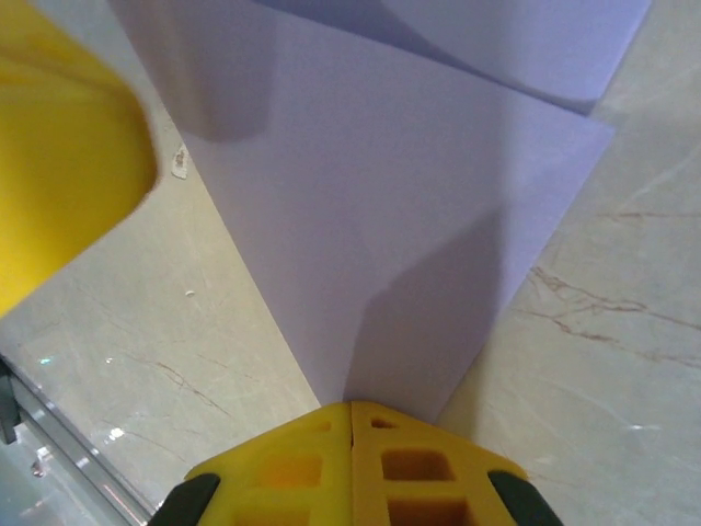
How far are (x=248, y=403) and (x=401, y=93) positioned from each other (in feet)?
0.292

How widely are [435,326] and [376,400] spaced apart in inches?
0.96

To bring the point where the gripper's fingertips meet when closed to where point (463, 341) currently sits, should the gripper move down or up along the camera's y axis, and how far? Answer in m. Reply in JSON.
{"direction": "up", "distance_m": 0.022}

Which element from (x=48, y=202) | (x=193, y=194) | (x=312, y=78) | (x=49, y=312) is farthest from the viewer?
(x=49, y=312)

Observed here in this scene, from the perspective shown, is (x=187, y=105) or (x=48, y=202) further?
(x=187, y=105)

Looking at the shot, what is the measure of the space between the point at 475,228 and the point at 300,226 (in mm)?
35

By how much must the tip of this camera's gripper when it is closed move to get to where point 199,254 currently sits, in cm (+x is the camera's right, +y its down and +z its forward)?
(-3.7, -3.7, 1.3)

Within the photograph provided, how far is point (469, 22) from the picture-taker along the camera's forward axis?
0.056 meters

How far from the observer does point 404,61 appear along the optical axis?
0.062 m

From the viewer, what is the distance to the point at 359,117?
0.069m

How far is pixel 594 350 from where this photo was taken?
0.061m

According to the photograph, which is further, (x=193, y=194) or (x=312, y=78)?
(x=193, y=194)

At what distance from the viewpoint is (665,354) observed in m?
0.056

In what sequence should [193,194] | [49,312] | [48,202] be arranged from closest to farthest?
[48,202], [193,194], [49,312]

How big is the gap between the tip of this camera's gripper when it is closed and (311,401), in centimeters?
1.3

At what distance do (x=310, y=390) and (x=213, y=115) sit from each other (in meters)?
0.064

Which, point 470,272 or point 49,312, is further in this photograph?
point 49,312

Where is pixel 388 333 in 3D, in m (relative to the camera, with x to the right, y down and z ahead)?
(0.008, 0.013, 0.081)

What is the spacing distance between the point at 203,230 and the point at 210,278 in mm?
13

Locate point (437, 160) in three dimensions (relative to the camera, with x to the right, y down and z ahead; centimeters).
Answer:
(1.4, -1.6, 6.4)

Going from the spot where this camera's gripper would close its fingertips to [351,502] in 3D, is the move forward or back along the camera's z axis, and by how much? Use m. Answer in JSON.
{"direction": "back", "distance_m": 0.036}

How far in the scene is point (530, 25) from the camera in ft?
0.171

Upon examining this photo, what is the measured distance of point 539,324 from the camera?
0.064 m

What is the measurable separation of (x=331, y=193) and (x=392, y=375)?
1.45 inches

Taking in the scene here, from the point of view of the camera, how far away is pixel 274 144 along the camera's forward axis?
0.081 m

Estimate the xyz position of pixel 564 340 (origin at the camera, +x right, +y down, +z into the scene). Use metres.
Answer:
(0.032, 0.011, 0.063)

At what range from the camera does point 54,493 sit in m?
0.283
